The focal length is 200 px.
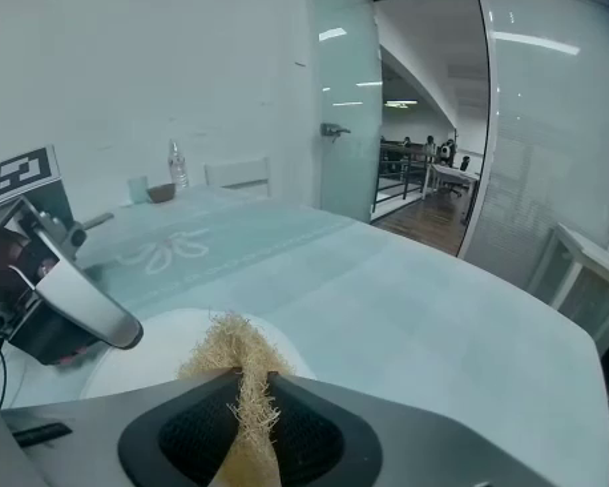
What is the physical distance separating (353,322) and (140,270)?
27.3 centimetres

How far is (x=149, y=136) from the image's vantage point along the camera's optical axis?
0.584 metres

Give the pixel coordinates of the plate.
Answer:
(144, 343)

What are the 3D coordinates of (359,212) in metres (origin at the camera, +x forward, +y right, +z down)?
(1.792, 0.483, -0.273)

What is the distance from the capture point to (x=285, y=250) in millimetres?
277

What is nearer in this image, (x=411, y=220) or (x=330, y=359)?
(x=330, y=359)

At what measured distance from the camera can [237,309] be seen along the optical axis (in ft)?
0.561

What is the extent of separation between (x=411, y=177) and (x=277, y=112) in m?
3.891

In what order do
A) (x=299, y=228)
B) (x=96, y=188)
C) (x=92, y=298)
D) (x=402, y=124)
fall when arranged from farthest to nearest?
(x=402, y=124) → (x=96, y=188) → (x=299, y=228) → (x=92, y=298)

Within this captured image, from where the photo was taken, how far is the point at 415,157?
144.60 inches

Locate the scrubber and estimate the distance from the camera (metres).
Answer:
(238, 361), 0.092 metres

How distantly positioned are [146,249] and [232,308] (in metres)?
0.225

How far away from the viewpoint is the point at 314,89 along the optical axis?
1090 mm

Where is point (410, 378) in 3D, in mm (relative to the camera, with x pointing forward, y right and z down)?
(122, 80, 91)

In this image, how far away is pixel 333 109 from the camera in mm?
1227

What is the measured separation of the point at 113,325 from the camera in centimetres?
8.3

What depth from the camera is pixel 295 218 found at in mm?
394

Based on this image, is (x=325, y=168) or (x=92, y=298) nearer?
(x=92, y=298)

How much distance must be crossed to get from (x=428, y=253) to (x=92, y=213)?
3.184ft
